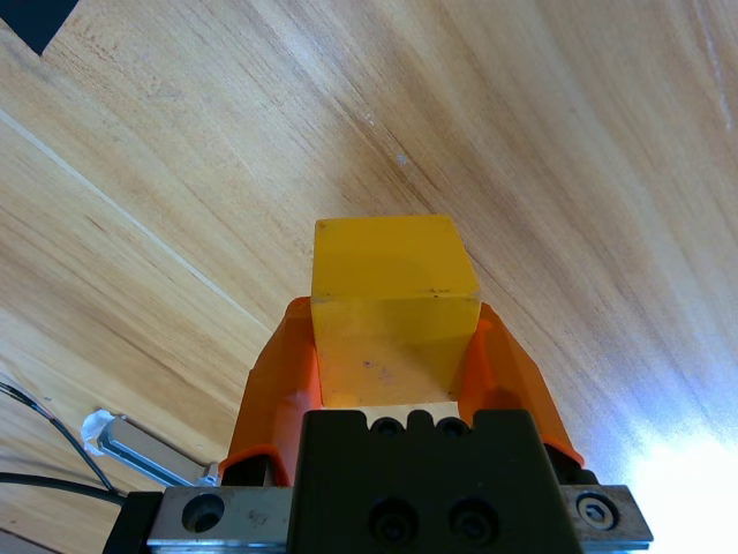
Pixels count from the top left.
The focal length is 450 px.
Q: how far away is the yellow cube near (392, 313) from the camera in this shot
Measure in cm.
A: I'd estimate 11 centimeters.
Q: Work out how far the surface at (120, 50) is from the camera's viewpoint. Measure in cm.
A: Roughly 15 centimeters.
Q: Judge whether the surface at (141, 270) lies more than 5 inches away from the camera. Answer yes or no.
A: Yes
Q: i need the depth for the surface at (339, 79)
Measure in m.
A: Roughly 0.15 meters.
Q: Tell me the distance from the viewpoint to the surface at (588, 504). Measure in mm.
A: Depth: 76 millimeters.
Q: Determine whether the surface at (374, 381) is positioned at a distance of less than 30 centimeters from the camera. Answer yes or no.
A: Yes
